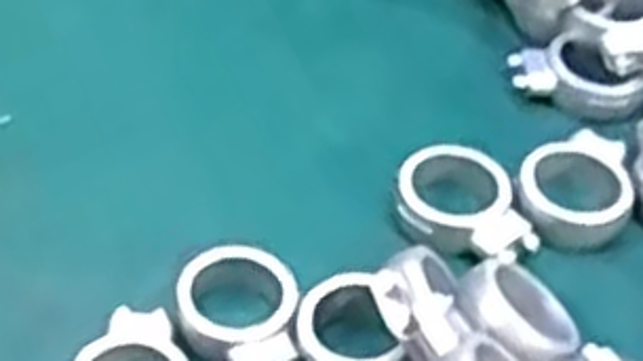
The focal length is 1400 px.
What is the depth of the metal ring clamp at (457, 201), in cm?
31.9
